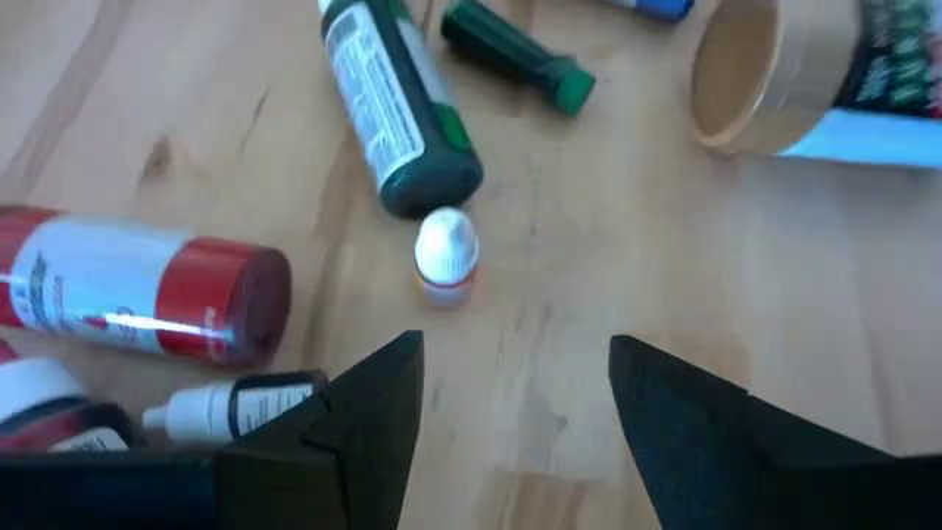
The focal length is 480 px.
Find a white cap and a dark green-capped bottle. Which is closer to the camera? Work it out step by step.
White cap: at (445, 258), depth ≈ 12.3 cm
Dark green-capped bottle: at (398, 109), depth ≈ 14.3 cm
Depths: 12.3 < 14.3
Closer to the camera: white cap
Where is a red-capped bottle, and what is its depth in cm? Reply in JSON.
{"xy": [147, 287], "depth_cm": 11.9}
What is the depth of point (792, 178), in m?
0.188
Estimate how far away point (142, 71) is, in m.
0.182
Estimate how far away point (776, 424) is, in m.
0.065
